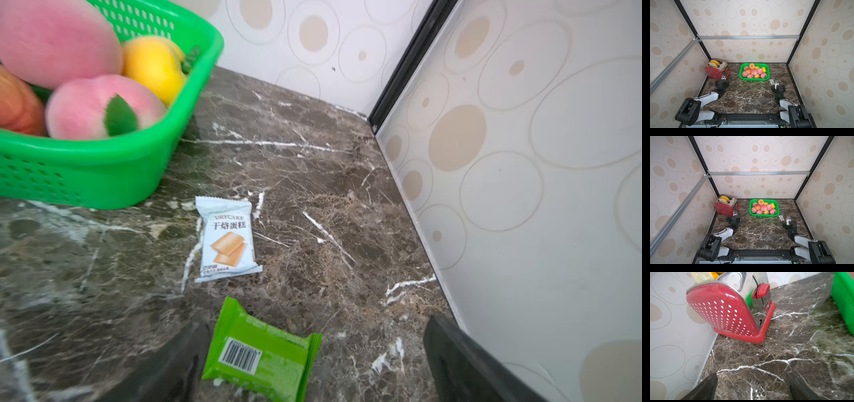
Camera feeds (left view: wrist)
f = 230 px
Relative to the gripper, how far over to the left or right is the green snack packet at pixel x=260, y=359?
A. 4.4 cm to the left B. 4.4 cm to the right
A. 4.4 cm to the left
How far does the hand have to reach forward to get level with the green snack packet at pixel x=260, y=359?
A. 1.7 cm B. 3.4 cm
B. 3.4 cm
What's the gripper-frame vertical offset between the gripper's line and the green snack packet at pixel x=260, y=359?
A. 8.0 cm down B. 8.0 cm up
A. 8.0 cm down
